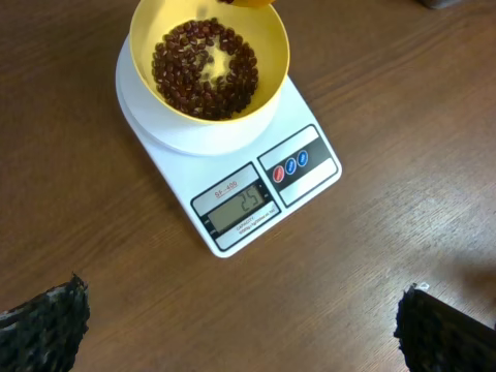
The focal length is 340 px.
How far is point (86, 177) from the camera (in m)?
0.30
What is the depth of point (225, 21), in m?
0.29
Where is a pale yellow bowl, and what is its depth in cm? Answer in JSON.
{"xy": [255, 22], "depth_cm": 28.2}
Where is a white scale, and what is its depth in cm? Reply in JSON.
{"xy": [246, 169], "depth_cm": 30.9}
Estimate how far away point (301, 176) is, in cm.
32.4
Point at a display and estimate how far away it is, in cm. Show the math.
Pixel: (246, 200)
Opposite edges: (212, 224), (259, 192)
Size in pixels = sqrt((259 - 212)**2 + (224 - 192)**2) = 57 px
Actual size ~ 5.2 cm
Distance from the camera = focal length * actual size / size in pixels = 340 * 5.2 / 57 = 31.0 cm
